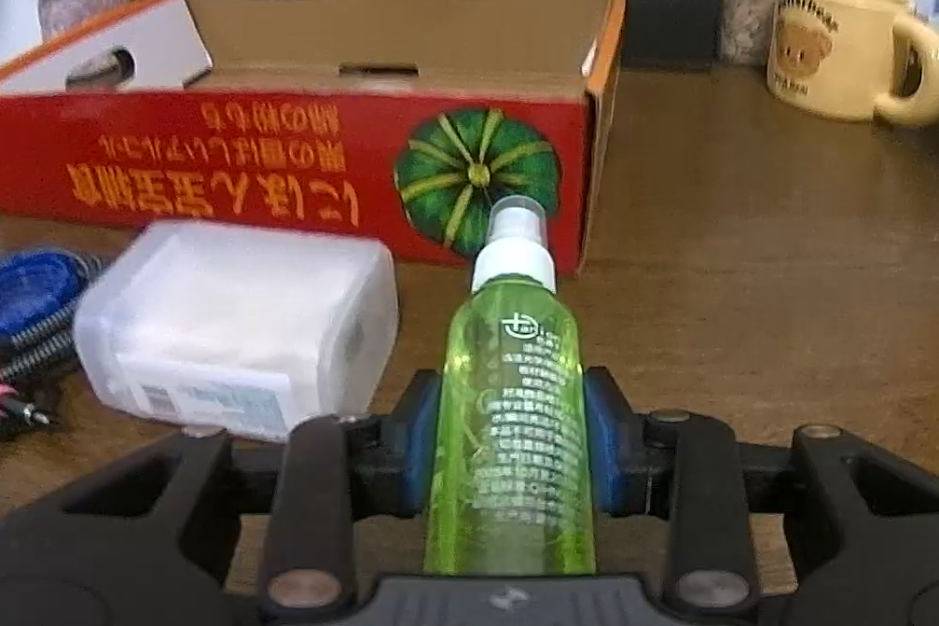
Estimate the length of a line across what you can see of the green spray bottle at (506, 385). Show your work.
Physical size ≈ 2.8 cm
Edge pixels: (440, 385), (584, 385)
Apparent size = 584 − 440 = 144 px
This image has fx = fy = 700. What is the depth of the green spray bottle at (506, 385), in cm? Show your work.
Depth = focal length × physical size ÷ apparent size = 700 × 2.8 ÷ 144 = 13.6 cm
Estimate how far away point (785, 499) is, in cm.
8.9
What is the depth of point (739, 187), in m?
0.32
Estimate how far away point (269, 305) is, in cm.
17.9
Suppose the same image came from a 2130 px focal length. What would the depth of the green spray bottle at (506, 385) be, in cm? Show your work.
Depth = focal length × physical size ÷ apparent size = 2130 × 2.8 ÷ 144 = 41.4 cm
